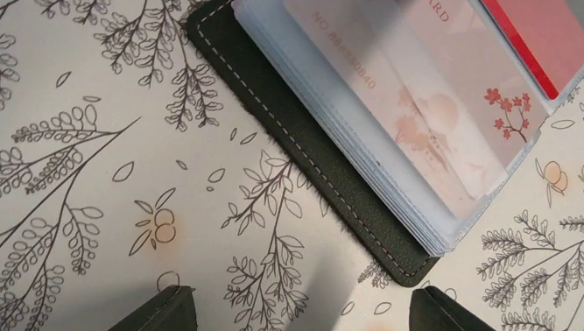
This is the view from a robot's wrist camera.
How far into the scene is pixel column 432, row 24, counting from the camera? Answer in a sentence. Answer: The photo places pixel column 432, row 24 at a depth of 12 centimetres.
How far into the scene is pixel column 242, row 104, counting from the camera? Answer in a sentence. Answer: The photo places pixel column 242, row 104 at a depth of 11 centimetres.
How far into the scene is pixel column 97, row 172, counting from the camera? Answer in a sentence. Answer: The photo places pixel column 97, row 172 at a depth of 10 centimetres.
How far into the scene is pixel column 325, row 156, counting from the camera? Answer in a sentence. Answer: The photo places pixel column 325, row 156 at a depth of 11 centimetres.
How far into the scene is pixel column 154, row 244, counting from the camera? Answer in a sentence. Answer: The photo places pixel column 154, row 244 at a depth of 10 centimetres.
How far into the scene is pixel column 17, row 125, counting from the camera? Answer in a sentence. Answer: The photo places pixel column 17, row 125 at a depth of 9 centimetres.
Pixel column 127, row 42 — depth? Answer in a sentence. Answer: Measured from the camera, pixel column 127, row 42 is 10 centimetres away.
